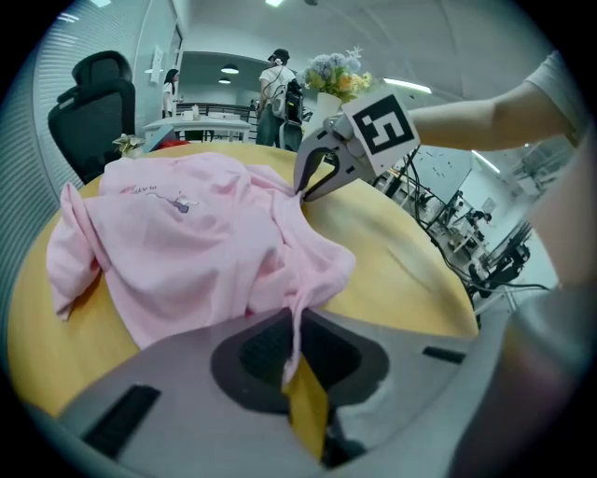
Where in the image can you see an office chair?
[93,93]

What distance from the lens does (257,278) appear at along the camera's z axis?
0.366 ft

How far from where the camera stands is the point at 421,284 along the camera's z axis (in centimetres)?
18.3

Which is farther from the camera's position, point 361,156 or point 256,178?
point 256,178

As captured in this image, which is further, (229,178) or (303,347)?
(229,178)

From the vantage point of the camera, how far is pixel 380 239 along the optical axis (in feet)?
0.789

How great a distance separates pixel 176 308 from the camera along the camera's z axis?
0.286 ft

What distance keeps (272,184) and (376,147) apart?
16.6 centimetres

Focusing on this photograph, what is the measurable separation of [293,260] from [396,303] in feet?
0.471

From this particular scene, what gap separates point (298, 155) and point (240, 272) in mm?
196

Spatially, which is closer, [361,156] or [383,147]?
[383,147]

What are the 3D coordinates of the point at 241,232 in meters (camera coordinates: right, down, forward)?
(-0.051, -0.005, 0.127)

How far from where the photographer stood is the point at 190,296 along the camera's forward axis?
0.092 meters

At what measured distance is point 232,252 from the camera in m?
0.111

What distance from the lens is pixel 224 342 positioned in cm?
5.2

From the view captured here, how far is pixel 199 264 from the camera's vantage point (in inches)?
3.89

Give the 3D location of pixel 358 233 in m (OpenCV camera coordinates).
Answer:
(0.109, -0.008, 0.232)
